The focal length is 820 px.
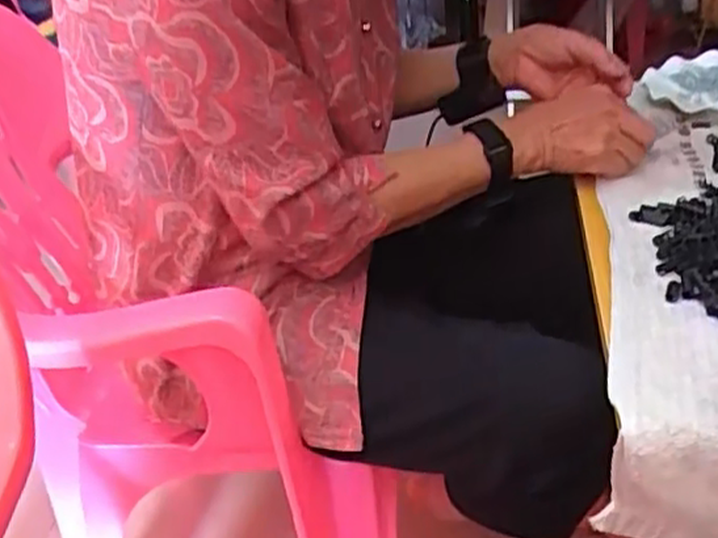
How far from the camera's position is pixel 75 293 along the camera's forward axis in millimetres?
918

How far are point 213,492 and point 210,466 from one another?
0.269m

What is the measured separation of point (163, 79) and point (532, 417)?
0.383 meters

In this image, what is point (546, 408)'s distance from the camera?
24.67 inches

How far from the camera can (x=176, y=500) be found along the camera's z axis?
1.058 meters

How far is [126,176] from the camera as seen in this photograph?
0.710m

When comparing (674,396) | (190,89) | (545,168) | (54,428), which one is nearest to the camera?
(674,396)

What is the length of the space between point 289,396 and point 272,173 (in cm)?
18.8

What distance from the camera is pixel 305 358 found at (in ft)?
2.309

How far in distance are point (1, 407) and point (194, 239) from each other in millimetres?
231

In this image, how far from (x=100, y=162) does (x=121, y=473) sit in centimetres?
30.8

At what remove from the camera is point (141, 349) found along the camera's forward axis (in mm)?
653

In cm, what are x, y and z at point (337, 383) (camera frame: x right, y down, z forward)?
(-1.7, 9.5, 67.6)

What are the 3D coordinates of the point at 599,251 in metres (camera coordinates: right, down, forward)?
(0.238, -0.018, 0.805)

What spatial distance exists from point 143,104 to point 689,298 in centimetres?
44.6

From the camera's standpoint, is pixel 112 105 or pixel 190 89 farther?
pixel 112 105

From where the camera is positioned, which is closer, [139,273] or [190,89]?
[190,89]

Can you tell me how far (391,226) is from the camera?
71.4 centimetres

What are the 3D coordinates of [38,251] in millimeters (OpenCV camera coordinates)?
(-353, -20, 906)

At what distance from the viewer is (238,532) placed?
1.040 m

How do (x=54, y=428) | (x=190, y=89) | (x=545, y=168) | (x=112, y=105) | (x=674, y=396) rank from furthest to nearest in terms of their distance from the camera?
(x=54, y=428)
(x=545, y=168)
(x=112, y=105)
(x=190, y=89)
(x=674, y=396)

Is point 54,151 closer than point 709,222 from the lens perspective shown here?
No

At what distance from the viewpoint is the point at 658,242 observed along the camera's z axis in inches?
25.33
